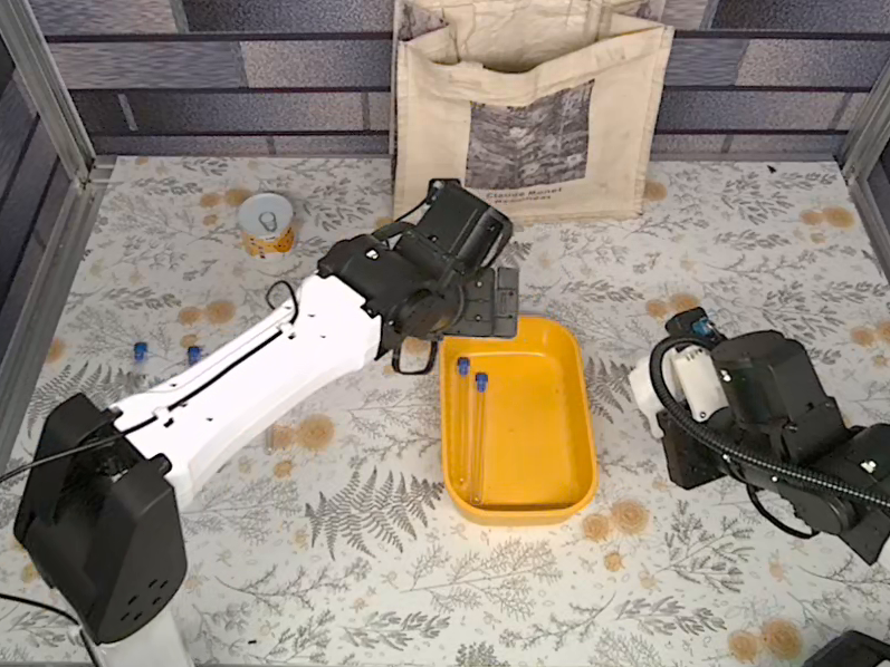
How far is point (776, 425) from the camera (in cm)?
59.9
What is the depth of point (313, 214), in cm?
116.9
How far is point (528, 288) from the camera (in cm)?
109.1
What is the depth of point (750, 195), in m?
1.20
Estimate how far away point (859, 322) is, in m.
1.05
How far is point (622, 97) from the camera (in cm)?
102.2
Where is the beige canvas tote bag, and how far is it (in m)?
(526, 99), 0.950 m
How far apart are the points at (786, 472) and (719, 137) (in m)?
0.81
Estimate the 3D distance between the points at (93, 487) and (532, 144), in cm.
68.1
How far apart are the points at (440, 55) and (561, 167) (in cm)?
22.7
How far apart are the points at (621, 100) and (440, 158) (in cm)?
24.2
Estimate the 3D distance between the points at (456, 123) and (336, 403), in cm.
37.5
